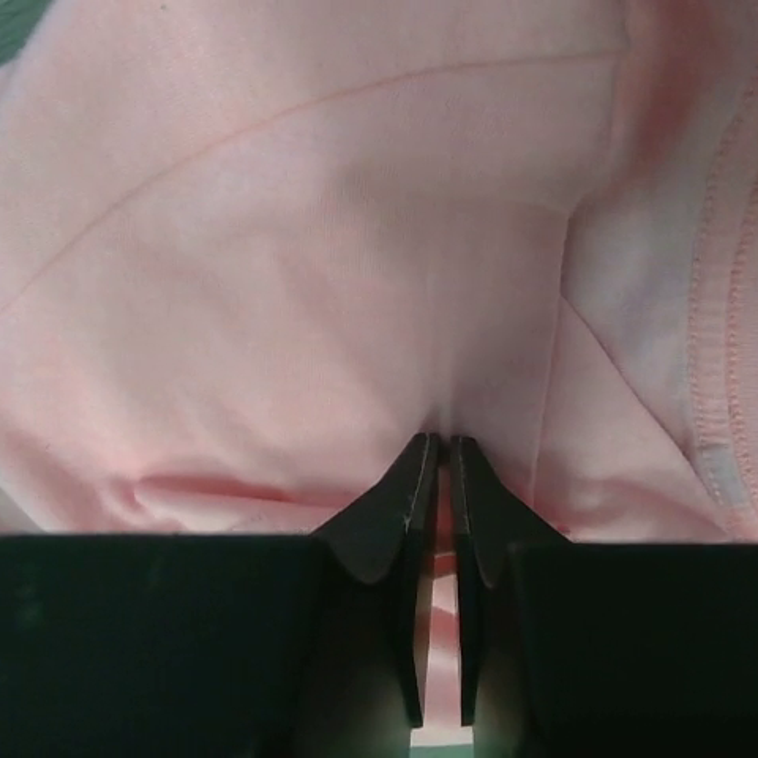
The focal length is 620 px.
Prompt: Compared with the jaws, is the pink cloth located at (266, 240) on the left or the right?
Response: left

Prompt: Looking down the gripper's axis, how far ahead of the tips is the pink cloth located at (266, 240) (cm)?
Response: 2.4

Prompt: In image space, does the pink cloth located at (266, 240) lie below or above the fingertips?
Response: above

